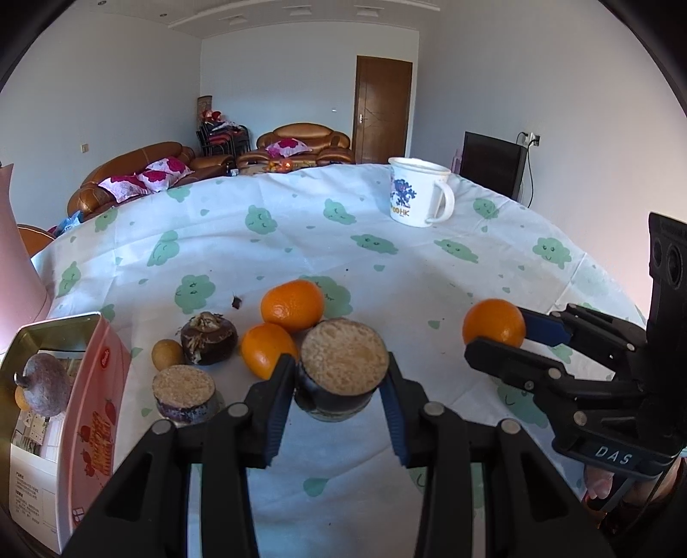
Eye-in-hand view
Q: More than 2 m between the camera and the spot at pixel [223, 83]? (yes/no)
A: yes
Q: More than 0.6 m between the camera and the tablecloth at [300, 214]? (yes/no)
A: no
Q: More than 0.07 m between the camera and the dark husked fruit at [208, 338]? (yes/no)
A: yes
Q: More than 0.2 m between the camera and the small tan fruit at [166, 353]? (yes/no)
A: no
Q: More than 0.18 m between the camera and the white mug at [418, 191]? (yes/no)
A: yes
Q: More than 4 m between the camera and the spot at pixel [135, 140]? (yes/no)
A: no
